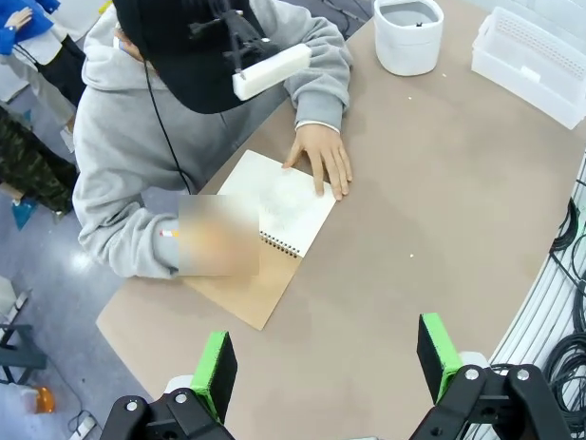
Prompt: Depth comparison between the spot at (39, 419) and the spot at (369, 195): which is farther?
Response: The spot at (39, 419)

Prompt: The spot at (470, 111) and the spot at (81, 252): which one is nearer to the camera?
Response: The spot at (470, 111)

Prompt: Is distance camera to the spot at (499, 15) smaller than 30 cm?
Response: No

